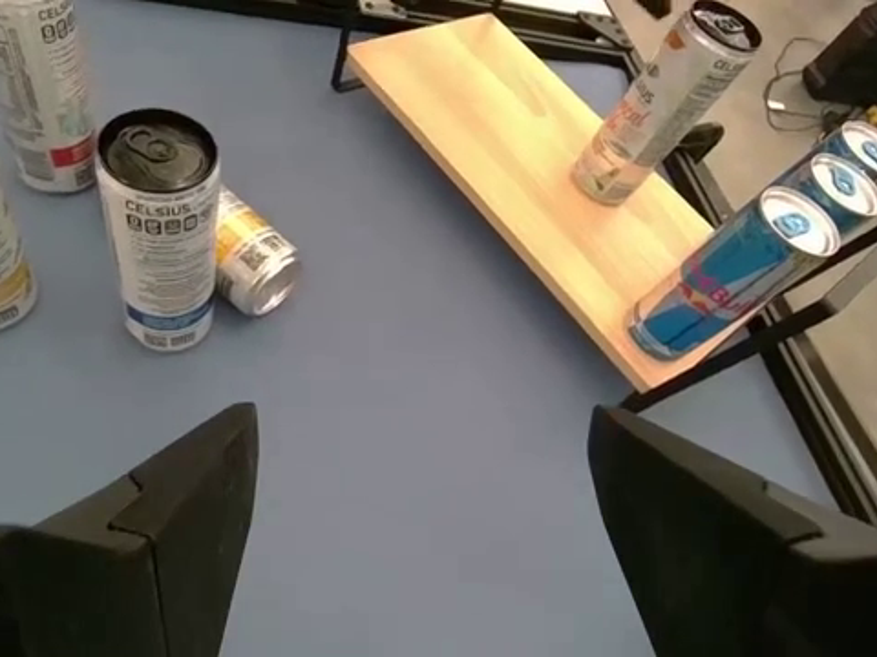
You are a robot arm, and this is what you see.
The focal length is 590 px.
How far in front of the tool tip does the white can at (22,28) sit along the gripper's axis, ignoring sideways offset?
260 millimeters
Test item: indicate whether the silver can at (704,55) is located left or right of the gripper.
right
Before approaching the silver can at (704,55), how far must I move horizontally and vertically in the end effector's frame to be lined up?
right 200 millimeters and up 90 millimeters
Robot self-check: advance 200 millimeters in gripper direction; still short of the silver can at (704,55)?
yes
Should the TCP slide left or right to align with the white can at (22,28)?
left
